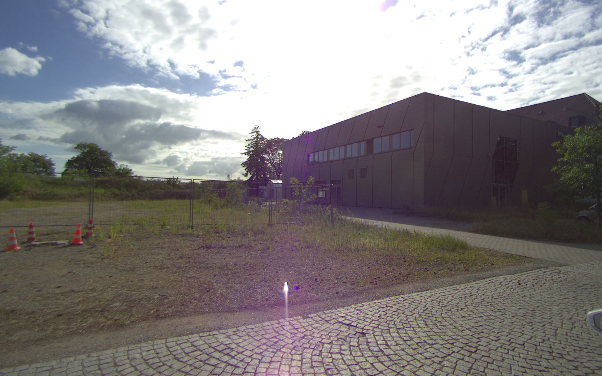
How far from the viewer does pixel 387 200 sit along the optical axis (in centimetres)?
3037

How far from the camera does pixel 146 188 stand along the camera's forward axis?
61375mm

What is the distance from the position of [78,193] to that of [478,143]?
52776mm

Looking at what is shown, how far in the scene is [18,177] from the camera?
4224 centimetres

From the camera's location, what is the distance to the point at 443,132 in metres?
28.1

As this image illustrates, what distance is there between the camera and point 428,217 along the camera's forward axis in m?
18.6

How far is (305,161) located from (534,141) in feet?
91.9

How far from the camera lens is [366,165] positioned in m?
33.1

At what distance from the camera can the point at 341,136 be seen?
3712 centimetres

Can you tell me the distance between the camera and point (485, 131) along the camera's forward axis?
3135cm

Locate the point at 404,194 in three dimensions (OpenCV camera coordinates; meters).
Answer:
(9.33, 0.39, 28.50)

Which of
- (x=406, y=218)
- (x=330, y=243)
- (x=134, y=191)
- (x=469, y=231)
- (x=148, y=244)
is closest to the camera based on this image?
(x=148, y=244)

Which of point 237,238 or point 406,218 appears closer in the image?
point 237,238

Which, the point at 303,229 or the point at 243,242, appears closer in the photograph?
the point at 243,242

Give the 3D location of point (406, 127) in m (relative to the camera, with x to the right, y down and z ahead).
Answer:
(9.56, -5.57, 28.67)

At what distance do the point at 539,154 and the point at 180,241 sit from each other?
137 ft

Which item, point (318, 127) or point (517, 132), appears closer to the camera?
point (517, 132)

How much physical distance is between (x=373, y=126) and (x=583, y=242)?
77.8ft

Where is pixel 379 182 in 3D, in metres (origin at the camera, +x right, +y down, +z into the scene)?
(7.75, -0.73, 31.36)

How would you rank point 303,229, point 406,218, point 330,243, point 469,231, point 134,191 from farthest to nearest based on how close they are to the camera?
1. point 134,191
2. point 406,218
3. point 469,231
4. point 303,229
5. point 330,243

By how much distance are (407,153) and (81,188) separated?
47458 mm

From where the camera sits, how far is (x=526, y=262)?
6850mm

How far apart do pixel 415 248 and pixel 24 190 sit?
51212 mm
